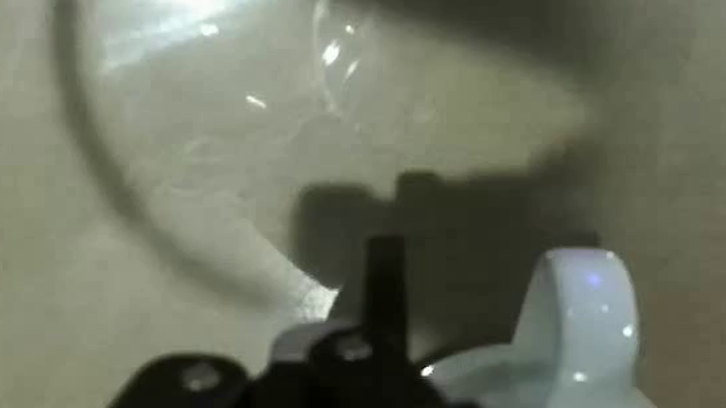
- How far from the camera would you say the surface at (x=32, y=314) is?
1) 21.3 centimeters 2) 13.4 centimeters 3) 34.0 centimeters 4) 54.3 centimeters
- 1
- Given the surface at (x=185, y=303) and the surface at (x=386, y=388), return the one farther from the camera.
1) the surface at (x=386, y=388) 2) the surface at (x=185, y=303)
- 2
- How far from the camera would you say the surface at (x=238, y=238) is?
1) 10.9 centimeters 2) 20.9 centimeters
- 2
